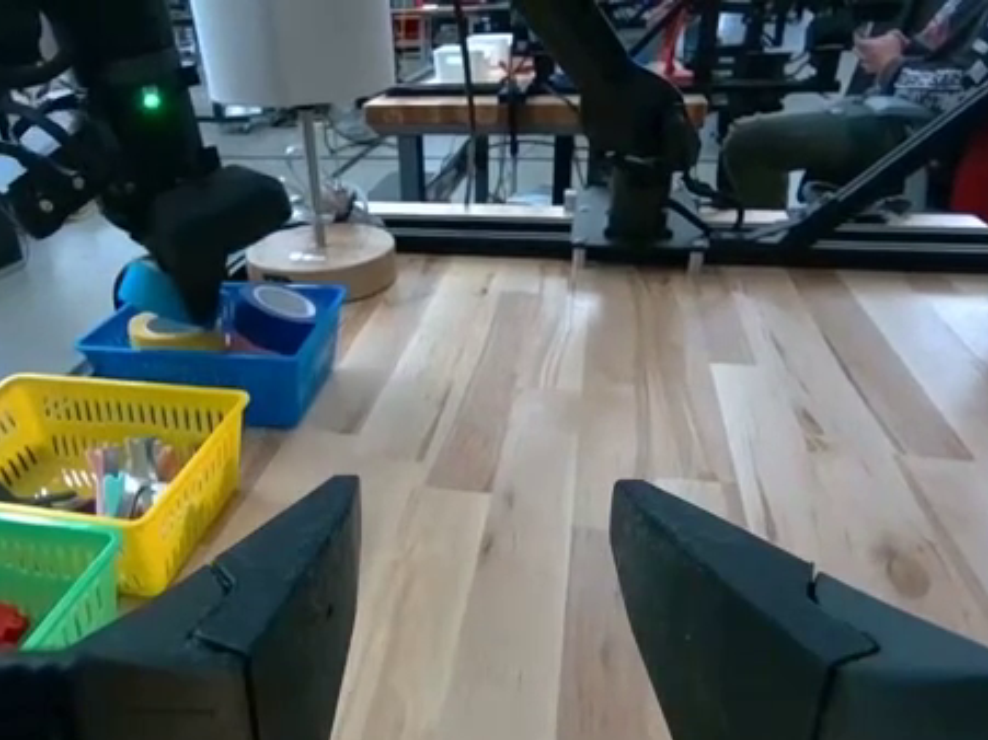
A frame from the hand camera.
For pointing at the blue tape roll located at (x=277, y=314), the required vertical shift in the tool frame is down.
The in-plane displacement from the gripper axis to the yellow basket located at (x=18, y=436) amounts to 0.248 m to the left and 0.104 m down.
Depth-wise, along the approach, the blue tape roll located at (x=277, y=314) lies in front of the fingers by 0.348 m.
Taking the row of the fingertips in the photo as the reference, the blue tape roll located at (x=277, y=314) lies above it.
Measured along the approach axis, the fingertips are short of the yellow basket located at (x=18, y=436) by 0.281 m.
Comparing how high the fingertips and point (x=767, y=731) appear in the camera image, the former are higher.
